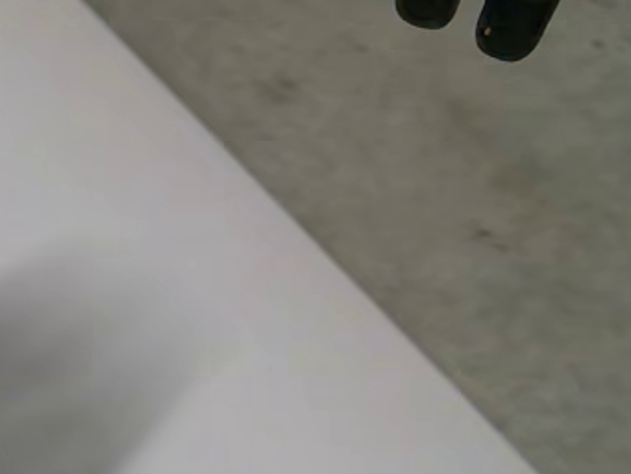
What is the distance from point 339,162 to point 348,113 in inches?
1.62

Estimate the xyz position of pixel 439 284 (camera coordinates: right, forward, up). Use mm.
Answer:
(102, 637, -39)

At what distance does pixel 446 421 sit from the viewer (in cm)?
60.1

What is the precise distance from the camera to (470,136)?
0.600 metres

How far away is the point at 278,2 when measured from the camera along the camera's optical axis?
599 millimetres

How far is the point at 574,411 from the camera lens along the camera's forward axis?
64.3cm

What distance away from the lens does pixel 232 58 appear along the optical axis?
2.030ft

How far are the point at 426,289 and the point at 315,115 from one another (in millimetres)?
175

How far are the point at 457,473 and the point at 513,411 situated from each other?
0.113 m

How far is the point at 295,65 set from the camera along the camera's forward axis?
61.0 centimetres

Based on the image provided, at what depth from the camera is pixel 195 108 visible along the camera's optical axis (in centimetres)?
63.6

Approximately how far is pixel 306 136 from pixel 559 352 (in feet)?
0.897

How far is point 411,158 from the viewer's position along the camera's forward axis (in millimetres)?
613

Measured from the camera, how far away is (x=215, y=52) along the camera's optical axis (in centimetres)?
62.0

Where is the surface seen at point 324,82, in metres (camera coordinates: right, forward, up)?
(0.007, 0.610, 0.128)

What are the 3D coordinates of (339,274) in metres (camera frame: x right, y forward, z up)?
(0.019, 0.632, -0.032)

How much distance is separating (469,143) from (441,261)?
101 millimetres

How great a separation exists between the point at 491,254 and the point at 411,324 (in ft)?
0.295
